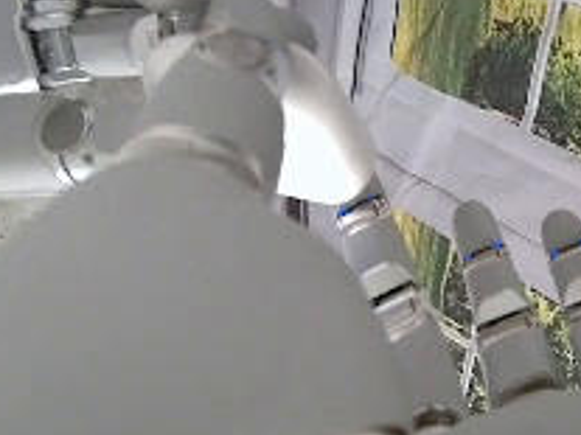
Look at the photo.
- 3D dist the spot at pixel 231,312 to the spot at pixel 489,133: 24.3 inches
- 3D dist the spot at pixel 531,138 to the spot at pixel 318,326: 23.2 inches
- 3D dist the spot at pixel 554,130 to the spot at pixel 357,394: 22.8 inches
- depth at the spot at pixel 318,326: 2.2 inches
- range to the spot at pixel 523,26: 22.5 inches
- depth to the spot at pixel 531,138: 23.2 inches
